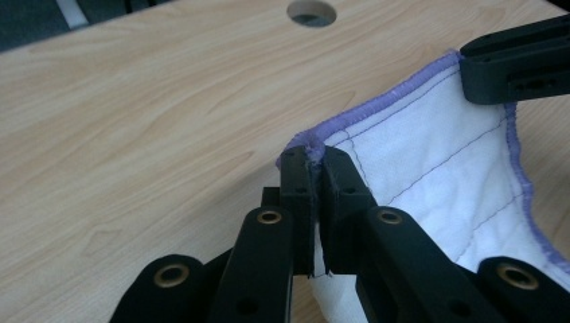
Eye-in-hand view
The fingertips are 0.067 metres off the table.
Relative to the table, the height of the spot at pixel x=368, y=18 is 0.000 metres.
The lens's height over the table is 0.167 metres.
